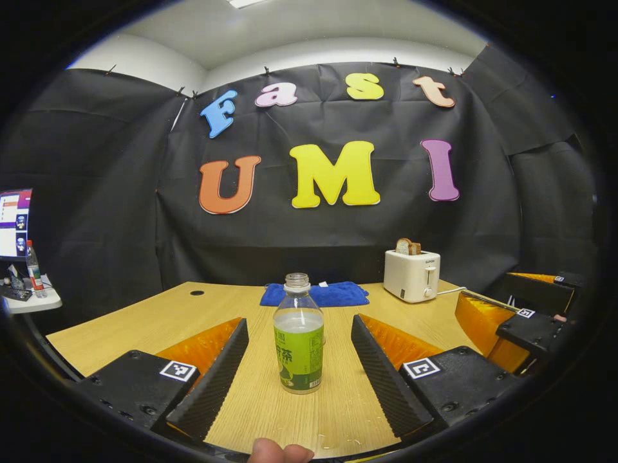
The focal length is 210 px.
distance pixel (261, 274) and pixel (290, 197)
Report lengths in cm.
35.2
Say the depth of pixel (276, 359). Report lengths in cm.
28.4
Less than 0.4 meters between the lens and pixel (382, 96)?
no
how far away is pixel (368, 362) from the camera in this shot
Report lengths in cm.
9.7
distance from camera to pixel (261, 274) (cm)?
75.5
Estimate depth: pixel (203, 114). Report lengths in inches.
34.1
